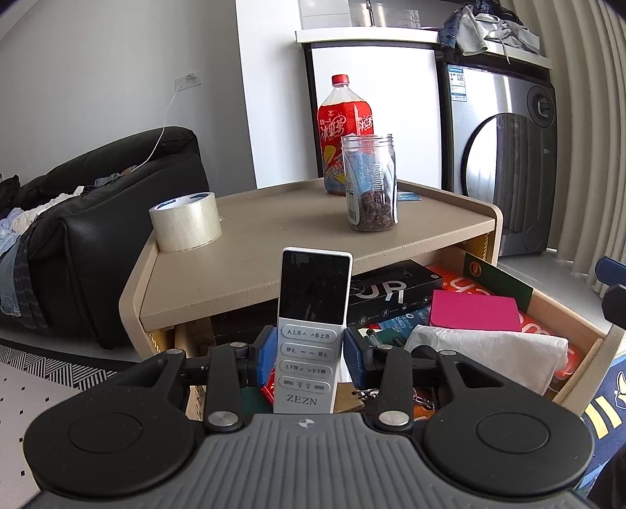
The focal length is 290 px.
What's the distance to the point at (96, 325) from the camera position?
Roughly 708 millimeters

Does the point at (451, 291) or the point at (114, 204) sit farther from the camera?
The point at (114, 204)

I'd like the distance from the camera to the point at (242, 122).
Roughly 1494 millimeters

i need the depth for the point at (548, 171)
Roughly 924 millimeters

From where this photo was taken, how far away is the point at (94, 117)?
Roughly 1423 millimeters

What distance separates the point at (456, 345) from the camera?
Roughly 217 millimeters

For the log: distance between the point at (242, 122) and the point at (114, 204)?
Roughly 998 millimeters

